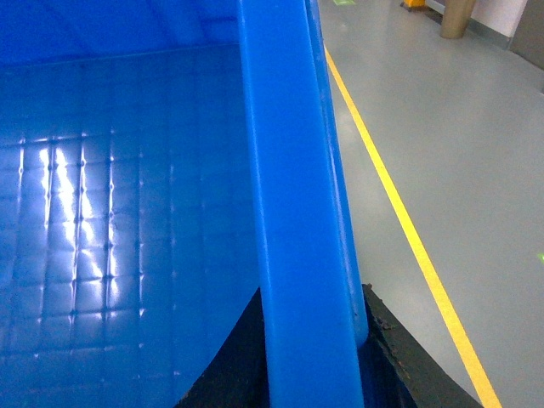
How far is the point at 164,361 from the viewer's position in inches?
8.11

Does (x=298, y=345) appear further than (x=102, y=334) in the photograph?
No

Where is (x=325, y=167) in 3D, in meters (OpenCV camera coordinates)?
(0.010, -0.009, 0.071)

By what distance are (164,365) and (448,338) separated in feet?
4.014

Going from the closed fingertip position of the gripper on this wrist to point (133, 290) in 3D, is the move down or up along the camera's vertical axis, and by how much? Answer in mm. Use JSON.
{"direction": "down", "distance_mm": 30}

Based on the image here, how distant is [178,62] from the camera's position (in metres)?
0.264

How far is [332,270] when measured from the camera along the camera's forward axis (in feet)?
0.216

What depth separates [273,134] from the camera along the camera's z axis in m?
0.073

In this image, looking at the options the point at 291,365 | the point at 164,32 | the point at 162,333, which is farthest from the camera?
the point at 164,32

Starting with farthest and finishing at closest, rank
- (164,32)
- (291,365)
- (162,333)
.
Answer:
(164,32) → (162,333) → (291,365)

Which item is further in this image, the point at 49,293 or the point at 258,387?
the point at 49,293

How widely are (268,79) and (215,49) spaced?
8.97 inches

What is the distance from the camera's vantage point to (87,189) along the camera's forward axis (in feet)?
0.801

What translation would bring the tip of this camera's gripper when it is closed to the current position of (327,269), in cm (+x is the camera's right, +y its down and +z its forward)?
(0.1, -1.2, -3.5)

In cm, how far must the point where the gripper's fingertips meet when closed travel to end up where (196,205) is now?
15.4

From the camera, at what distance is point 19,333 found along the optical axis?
220 mm

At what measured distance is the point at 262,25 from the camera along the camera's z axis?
80 mm

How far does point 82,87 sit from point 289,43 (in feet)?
0.791

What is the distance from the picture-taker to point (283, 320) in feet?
0.208

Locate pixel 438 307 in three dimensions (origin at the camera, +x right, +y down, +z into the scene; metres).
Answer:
(0.595, 0.360, 1.263)

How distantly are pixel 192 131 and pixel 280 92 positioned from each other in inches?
6.90

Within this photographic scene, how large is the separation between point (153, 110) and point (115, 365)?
0.560 feet

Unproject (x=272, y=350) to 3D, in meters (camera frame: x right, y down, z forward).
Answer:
(-0.001, 0.026, 0.062)

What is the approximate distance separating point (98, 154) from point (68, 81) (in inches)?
2.85

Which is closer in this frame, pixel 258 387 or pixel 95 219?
pixel 258 387

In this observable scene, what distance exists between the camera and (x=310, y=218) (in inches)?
2.69

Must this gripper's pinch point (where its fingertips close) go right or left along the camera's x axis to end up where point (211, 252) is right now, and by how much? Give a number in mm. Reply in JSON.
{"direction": "left", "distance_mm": 54}
